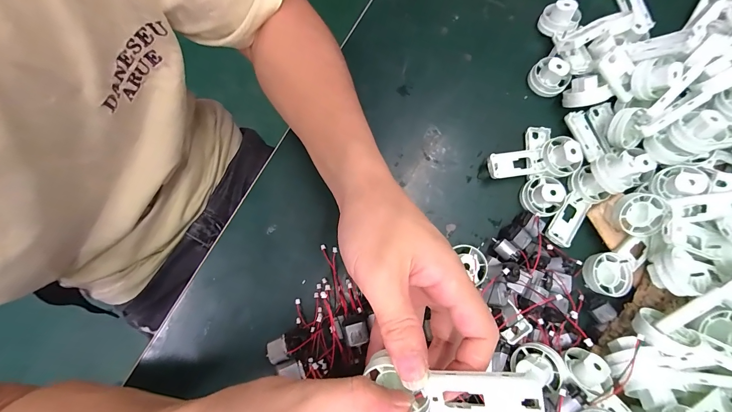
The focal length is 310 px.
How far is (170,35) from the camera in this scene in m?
0.247

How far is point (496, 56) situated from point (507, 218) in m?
0.183

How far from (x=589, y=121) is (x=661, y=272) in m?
0.165

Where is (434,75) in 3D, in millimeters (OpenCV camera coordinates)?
(75, -144, 342)

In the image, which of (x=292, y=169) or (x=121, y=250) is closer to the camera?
(x=292, y=169)

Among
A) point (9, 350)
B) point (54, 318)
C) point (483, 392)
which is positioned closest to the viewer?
point (483, 392)

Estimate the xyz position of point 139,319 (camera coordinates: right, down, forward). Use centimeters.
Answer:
(-31.4, 15.8, 43.2)

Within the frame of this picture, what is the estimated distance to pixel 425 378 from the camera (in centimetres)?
15.7

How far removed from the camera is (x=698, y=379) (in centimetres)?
24.0

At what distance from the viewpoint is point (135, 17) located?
0.221 meters

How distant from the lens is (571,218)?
319 mm

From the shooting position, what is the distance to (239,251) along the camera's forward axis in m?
0.301

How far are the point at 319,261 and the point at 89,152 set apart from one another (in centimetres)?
20.2

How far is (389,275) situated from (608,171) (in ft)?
0.858

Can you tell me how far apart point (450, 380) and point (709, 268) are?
0.936 ft

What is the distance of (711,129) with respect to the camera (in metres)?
0.277

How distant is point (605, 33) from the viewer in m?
0.320

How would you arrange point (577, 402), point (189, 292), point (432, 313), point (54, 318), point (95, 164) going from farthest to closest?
point (54, 318) > point (189, 292) > point (95, 164) > point (577, 402) > point (432, 313)

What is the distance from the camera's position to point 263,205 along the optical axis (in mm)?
304

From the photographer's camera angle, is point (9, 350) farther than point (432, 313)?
Yes

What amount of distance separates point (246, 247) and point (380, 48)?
253 mm

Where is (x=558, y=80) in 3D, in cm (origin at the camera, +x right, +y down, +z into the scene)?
(20.4, -13.3, 33.1)

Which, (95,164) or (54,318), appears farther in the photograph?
(54,318)
